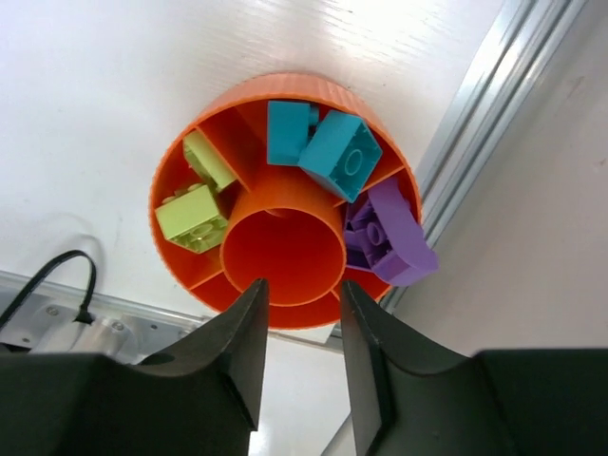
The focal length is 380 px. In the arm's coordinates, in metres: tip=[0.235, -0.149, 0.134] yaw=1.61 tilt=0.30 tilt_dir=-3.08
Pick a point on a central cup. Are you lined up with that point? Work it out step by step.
Central cup: at (302, 260)
Where the gripper would land: (306, 154)
Error right in the image: about -0.002 m
Error up in the image: about -0.037 m
Image right, in the arm's axes = (cos(yaw), sin(yaw)) = (cos(1.61), sin(1.61)) = (-0.039, 0.999)
Image up, in the arm's axes = (-sin(yaw), cos(yaw)) = (-0.999, -0.039)
Move = error right * image right + error up * image up = -0.002 * (-0.039, 0.999) + (-0.037) * (-0.999, -0.039) = (0.037, -0.001) m
New position = tip + move = (0.235, -0.149) + (0.037, -0.001) = (0.272, -0.150) m
Distance to move = sqrt(0.037^2 + (-0.001)^2) = 0.037 m
Lined up (within 0.02 m)? 0.037 >= 0.02, so no
